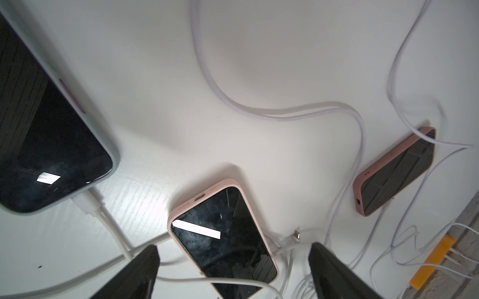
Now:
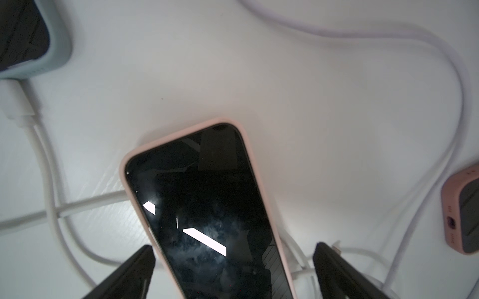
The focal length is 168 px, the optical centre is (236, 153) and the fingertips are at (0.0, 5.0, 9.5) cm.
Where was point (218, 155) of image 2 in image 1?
[227, 204]
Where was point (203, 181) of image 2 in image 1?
[220, 219]
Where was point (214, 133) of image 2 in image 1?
[223, 192]
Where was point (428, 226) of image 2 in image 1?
[346, 206]
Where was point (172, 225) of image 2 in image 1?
[202, 249]
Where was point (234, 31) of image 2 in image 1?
[227, 125]
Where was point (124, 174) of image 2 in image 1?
[170, 227]
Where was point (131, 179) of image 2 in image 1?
[175, 229]
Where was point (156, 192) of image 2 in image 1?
[191, 234]
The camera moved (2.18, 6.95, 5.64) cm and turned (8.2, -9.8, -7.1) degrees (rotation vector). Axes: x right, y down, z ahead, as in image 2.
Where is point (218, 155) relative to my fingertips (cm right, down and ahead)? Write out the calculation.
Same point in image 1: (227, 204)
Lens distortion: small
With the camera's turn undone = (227, 204) rotated by (-8.2, 9.8, 7.1) degrees = (248, 232)
Disparity in y = 232 - 155 = 77 px
Pixels from centre = 232 - 153 = 79 px
Depth = (focal length × move down - pixels from centre × move ahead) / disparity = (168 × 6.95 - 79 × 5.64) / 77 = (1167.6 - 445.56) / 77 = 722.04 / 77 = 9.4 cm
Right of the camera = (x - centre x) × depth / focal length = (218 - 236) × 9.4 / 168 = -1.0 cm
Down from the camera = (y - centre y) × depth / focal length = (155 - 153) × 9.4 / 168 = 0.1 cm
From the fingertips = (right, down, depth) - fingertips = (-1.0, 0.1, 9.4) - (0.0, 5.0, 9.5) = (-1.0, -4.9, -0.1) cm
Between the fingers? no
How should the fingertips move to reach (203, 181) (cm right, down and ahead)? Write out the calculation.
Same point in image 1: (220, 219)
Lens distortion: small
With the camera's turn undone = (220, 219) rotated by (-8.2, 9.8, 7.1) degrees = (239, 247)
Disparity in y = 247 - 181 = 66 px
Pixels from centre = 247 - 153 = 94 px
Depth = (focal length × move down - pixels from centre × move ahead) / disparity = (168 × 6.95 - 94 × 5.64) / 66 = (1167.6 - 530.16) / 66 = 637.44 / 66 = 9.7 cm
Right of the camera = (x - centre x) × depth / focal length = (203 - 236) × 9.7 / 168 = -1.9 cm
Down from the camera = (y - centre y) × depth / focal length = (181 - 153) × 9.7 / 168 = 1.6 cm
From the fingertips = (right, down, depth) - fingertips = (-1.9, 1.6, 9.7) - (0.0, 5.0, 9.5) = (-1.9, -3.4, 0.2) cm
Between the fingers? no
